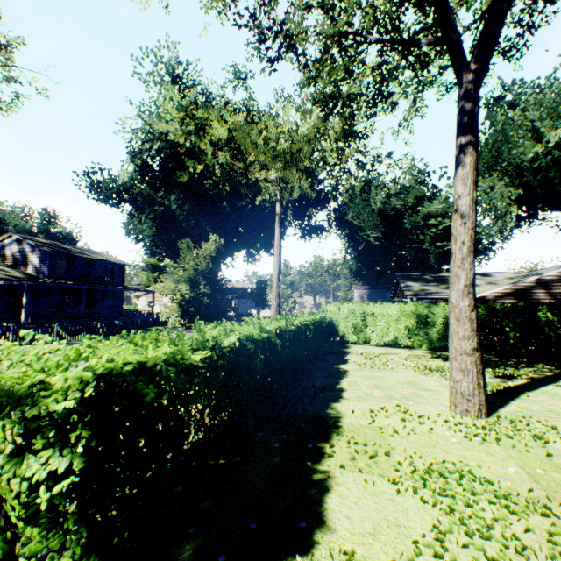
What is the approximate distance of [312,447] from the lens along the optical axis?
17.4 ft

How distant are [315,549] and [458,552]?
1.57 m

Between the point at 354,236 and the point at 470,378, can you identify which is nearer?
the point at 470,378

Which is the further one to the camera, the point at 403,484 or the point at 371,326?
the point at 371,326

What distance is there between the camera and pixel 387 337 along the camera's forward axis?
1823cm

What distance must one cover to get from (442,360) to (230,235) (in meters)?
25.9

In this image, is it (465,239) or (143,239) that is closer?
(465,239)

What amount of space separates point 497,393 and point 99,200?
121ft

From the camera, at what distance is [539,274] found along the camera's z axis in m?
18.9

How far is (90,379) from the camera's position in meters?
2.09

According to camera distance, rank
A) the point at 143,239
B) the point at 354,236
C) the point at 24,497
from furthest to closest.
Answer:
the point at 354,236 → the point at 143,239 → the point at 24,497

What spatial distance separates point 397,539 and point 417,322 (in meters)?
17.0

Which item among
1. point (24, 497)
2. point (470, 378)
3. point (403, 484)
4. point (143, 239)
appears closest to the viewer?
point (24, 497)

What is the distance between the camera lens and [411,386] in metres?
9.55

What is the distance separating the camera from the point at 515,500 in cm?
389

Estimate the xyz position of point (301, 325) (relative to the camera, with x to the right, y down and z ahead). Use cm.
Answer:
(75, 157, 977)

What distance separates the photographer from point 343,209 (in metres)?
50.2

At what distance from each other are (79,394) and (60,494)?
2.67 ft

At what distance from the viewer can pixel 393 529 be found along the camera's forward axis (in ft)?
11.0

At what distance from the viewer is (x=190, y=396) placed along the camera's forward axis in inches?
144

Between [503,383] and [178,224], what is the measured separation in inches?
1145

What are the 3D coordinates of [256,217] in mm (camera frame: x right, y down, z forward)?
(-3733, -9706, 43438)

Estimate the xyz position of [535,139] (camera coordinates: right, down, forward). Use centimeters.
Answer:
(1803, -996, 1986)
